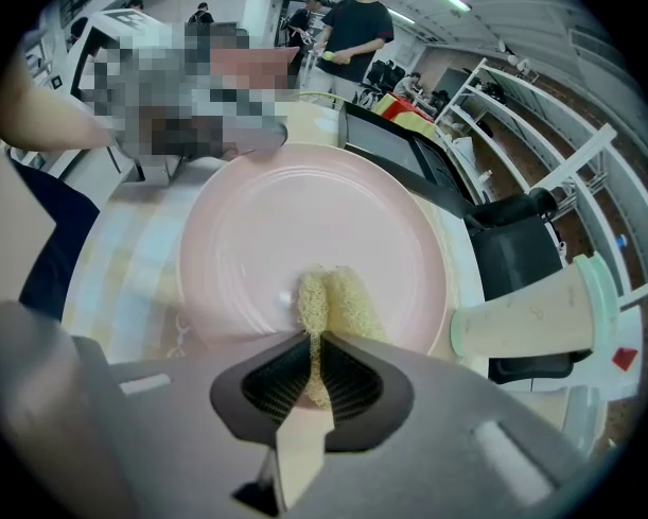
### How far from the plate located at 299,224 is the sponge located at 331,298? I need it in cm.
8.3

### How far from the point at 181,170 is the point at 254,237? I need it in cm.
14.2

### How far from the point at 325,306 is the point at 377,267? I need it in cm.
8.3

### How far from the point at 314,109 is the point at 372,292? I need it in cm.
38.9

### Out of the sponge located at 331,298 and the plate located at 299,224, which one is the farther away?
plate

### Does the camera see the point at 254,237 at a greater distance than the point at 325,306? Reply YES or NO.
YES

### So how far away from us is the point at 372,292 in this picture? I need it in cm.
15.7

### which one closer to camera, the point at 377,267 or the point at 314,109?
point at 377,267

